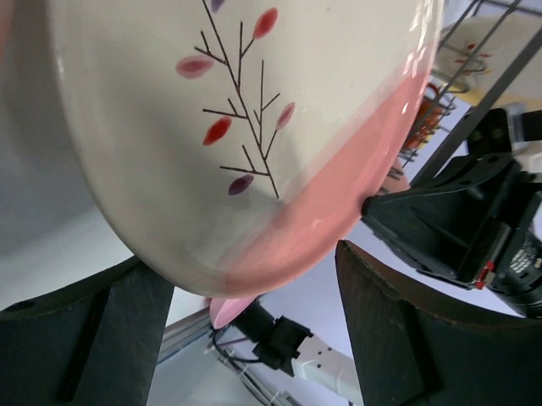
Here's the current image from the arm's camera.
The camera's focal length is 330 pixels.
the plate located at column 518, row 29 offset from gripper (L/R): right: 236 mm
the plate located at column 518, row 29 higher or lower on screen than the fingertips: higher
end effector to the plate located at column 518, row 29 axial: 245 mm
